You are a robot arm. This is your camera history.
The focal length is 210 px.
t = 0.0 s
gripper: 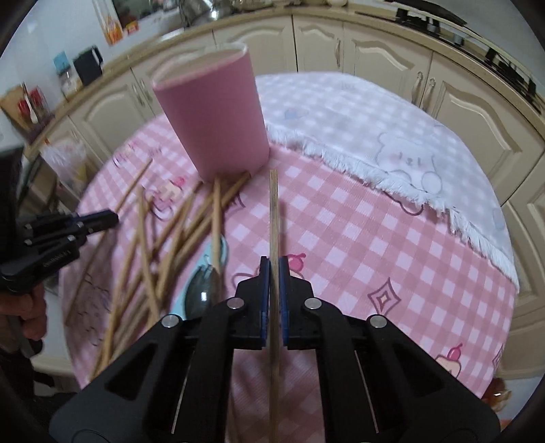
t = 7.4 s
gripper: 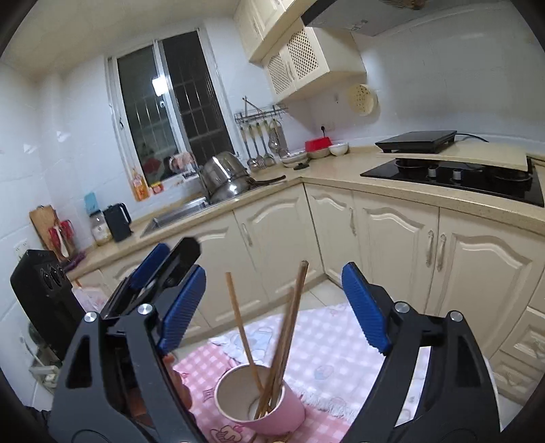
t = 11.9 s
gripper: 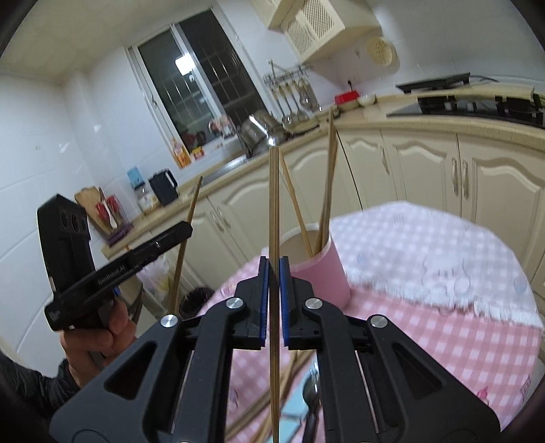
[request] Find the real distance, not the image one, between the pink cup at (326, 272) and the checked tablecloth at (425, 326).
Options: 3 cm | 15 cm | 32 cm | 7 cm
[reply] 15 cm
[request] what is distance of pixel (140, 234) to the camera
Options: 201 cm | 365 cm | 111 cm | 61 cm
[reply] 111 cm
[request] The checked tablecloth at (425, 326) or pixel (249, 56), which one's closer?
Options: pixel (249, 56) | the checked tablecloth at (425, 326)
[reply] the checked tablecloth at (425, 326)
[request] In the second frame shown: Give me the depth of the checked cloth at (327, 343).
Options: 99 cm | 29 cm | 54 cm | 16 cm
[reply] 29 cm
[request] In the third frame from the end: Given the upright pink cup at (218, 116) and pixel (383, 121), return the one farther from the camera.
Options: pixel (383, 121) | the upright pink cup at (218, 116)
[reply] pixel (383, 121)
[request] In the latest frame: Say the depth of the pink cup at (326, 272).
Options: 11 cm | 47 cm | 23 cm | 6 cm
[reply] 23 cm
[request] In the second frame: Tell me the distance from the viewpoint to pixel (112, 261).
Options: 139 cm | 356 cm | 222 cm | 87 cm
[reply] 87 cm
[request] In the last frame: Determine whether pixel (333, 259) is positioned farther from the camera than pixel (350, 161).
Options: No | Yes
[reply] No
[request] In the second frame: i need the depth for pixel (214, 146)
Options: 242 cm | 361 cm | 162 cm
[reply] 162 cm
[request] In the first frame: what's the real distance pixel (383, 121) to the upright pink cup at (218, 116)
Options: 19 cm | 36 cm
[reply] 19 cm
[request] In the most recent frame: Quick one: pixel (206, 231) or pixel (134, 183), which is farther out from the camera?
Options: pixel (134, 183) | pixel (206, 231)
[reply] pixel (134, 183)
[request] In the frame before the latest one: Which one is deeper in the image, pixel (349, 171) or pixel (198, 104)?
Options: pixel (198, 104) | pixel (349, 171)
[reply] pixel (198, 104)
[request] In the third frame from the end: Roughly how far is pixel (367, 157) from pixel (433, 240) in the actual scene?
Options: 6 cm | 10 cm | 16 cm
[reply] 10 cm
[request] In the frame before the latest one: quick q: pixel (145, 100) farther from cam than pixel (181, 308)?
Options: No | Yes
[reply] Yes
